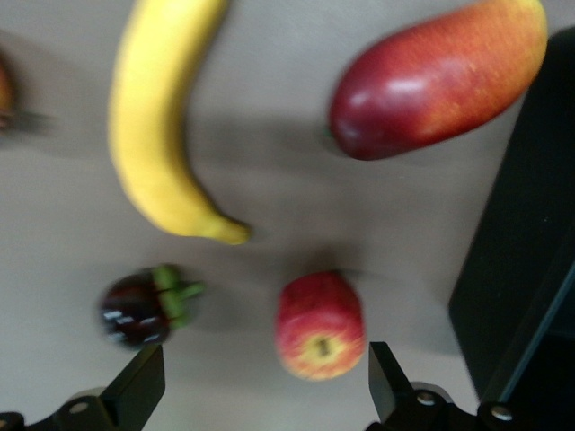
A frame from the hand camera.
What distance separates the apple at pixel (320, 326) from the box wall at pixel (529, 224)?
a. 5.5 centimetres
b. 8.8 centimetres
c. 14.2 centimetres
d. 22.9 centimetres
c
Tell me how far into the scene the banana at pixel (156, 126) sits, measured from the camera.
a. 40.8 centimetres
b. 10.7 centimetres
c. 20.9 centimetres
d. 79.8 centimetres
c
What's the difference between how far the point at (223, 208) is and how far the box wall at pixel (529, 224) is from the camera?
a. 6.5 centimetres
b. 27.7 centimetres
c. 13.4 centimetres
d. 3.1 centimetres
a
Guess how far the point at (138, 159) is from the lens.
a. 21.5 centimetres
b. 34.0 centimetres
a
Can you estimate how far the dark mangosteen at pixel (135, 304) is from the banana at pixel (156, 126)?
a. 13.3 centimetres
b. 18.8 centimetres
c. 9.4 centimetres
a
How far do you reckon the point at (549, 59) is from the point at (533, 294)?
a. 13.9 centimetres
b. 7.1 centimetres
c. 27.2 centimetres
a
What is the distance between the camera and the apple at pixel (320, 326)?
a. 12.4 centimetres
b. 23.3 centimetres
b
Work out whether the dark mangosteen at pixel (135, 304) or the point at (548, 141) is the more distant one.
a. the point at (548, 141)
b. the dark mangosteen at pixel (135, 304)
b
